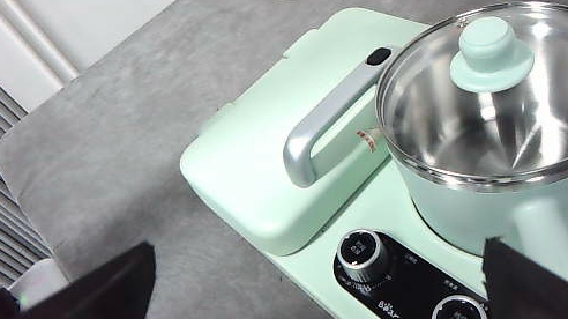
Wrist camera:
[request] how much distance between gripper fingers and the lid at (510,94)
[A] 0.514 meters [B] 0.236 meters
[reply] B
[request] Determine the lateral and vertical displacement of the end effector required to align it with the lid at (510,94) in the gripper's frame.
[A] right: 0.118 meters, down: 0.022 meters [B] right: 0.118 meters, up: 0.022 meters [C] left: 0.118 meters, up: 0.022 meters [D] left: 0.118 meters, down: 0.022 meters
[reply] A
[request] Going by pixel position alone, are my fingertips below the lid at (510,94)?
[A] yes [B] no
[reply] A
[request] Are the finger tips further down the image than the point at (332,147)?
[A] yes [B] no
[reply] A
